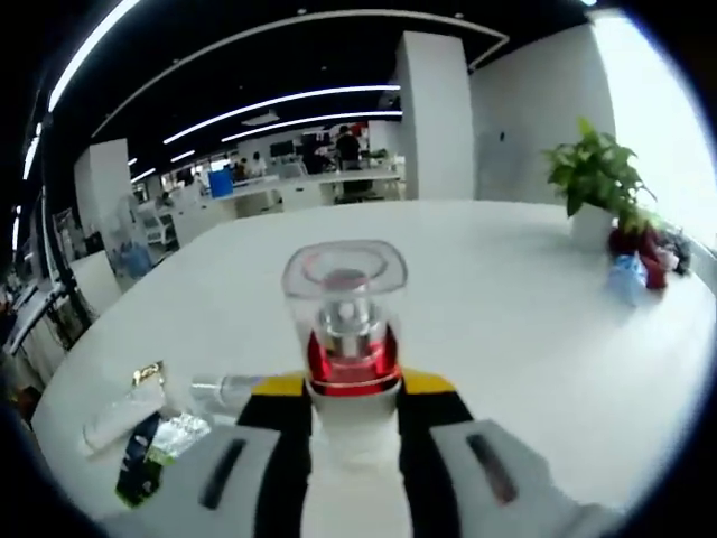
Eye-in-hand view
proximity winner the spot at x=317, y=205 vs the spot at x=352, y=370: spot at x=352, y=370
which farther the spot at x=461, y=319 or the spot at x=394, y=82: spot at x=394, y=82
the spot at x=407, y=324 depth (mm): 287
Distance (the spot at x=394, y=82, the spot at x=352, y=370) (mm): 5272
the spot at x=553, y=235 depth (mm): 518
